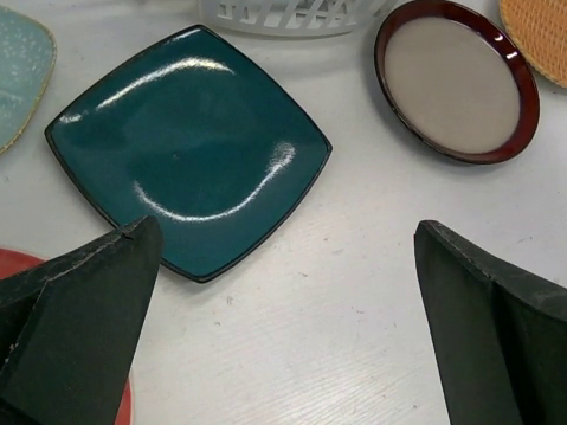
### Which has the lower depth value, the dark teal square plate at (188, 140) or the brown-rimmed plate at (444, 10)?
The dark teal square plate

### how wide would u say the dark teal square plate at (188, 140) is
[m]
0.185 metres

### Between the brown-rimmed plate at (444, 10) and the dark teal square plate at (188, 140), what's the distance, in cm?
34.0 centimetres

